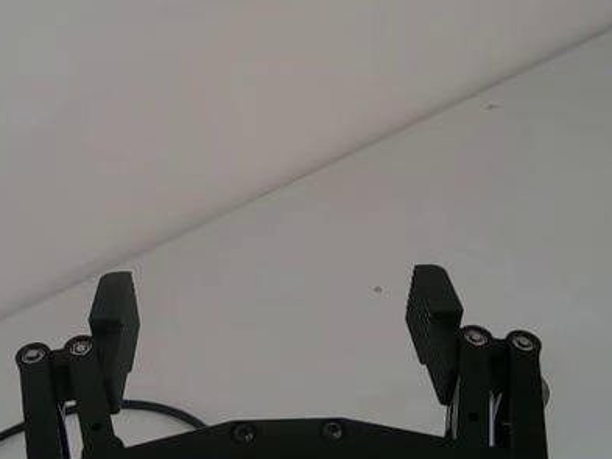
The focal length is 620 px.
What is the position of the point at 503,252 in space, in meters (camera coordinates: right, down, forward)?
(0.130, 0.016, 0.418)

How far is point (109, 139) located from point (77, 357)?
1.201 feet

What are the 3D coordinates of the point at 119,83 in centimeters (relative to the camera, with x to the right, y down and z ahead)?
(-14.2, -11.1, 46.1)

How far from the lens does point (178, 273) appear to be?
0.48 m

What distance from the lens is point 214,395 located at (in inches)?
14.00

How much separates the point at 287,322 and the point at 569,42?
20.03 inches

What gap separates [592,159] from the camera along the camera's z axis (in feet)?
1.64

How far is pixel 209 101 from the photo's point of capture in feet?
1.67

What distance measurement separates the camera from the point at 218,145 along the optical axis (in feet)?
1.74

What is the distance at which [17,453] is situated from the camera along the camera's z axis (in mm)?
347

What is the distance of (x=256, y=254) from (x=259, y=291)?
49 mm

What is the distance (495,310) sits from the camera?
0.37 meters

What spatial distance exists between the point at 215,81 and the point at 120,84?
79 mm

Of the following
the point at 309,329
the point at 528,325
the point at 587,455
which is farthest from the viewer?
the point at 309,329

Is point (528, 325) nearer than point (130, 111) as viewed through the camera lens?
Yes

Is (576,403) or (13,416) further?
(13,416)

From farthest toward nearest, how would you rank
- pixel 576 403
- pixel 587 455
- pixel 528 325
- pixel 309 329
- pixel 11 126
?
pixel 11 126, pixel 309 329, pixel 528 325, pixel 576 403, pixel 587 455

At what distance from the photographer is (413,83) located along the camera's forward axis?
0.62 meters

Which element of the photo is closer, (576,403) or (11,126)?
(576,403)

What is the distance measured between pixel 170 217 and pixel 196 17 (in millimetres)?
168

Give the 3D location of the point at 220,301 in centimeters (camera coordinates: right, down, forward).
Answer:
(-6.2, 5.1, 43.6)

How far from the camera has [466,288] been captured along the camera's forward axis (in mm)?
394

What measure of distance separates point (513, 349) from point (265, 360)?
0.24 m
